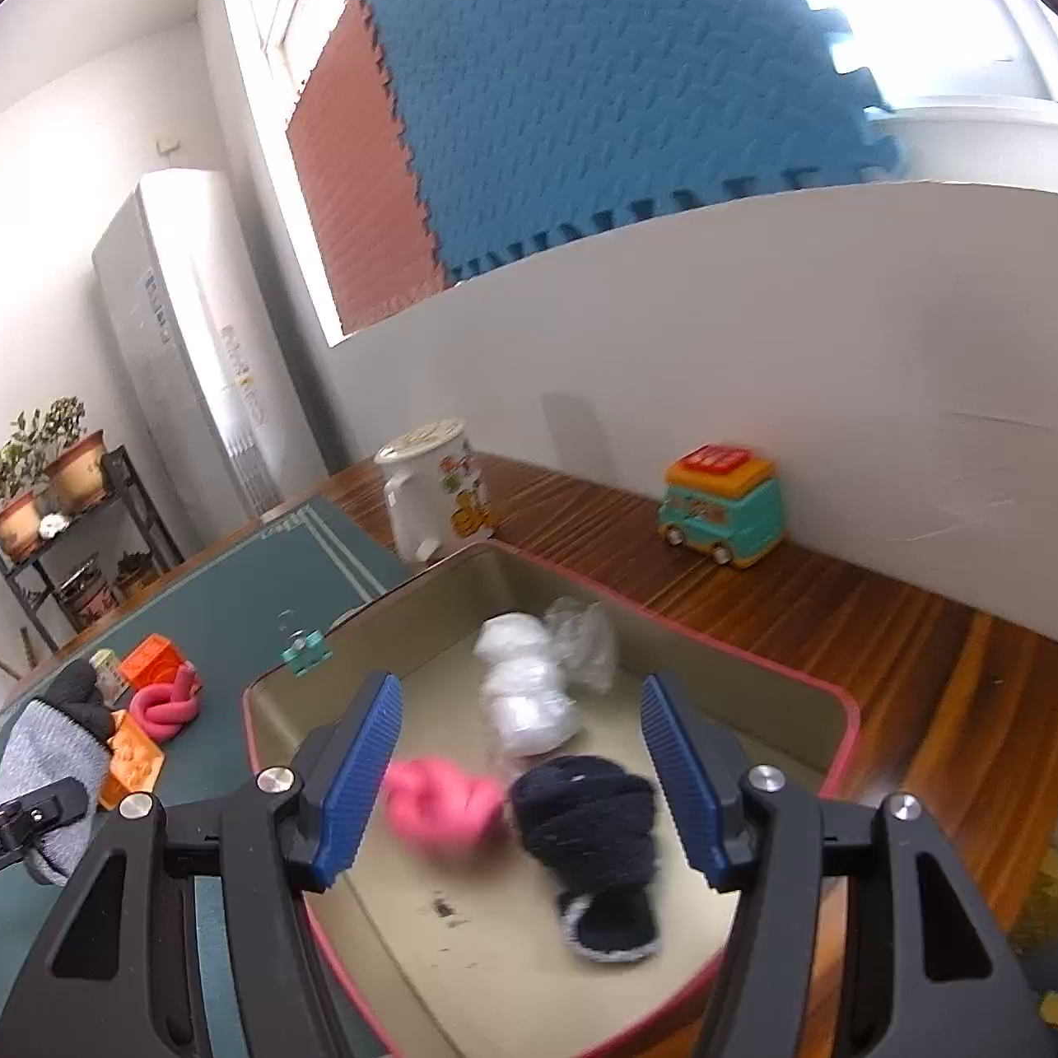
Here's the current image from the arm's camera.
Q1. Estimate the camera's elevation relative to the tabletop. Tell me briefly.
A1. The camera is at 0.20 meters.

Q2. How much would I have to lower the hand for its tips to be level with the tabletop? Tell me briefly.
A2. The tips are 0.11 meters up.

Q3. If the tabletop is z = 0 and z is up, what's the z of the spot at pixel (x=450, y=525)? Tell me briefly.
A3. Its height is 0.03 meters.

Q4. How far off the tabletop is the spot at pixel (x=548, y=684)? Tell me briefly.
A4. Its height is 0.03 meters.

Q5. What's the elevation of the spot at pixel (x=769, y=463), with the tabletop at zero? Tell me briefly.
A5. Its height is 0.06 meters.

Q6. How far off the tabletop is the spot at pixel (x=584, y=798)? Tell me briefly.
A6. It's 0.05 meters up.

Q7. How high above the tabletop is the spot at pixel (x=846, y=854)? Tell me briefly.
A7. It's 0.11 meters up.

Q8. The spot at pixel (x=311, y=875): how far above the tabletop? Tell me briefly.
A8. It's 0.14 meters up.

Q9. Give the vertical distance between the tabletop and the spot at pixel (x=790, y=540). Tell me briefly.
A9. Its height is 0.00 meters.

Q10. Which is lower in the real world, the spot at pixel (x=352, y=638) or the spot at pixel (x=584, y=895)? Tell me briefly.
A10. The spot at pixel (x=584, y=895) is lower.

